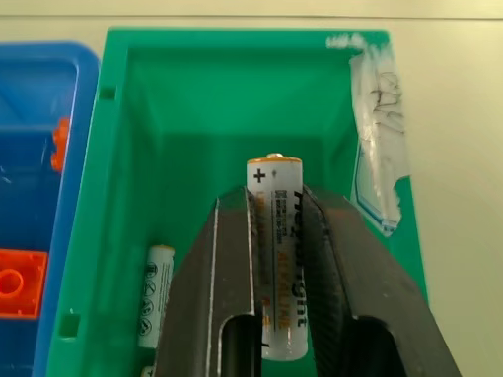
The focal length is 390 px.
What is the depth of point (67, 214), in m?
0.147
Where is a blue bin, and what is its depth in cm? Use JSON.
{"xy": [11, 91], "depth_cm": 19.8}
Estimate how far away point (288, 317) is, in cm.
8.8
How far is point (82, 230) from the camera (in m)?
0.133
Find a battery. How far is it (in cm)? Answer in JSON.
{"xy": [274, 176], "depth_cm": 9.1}
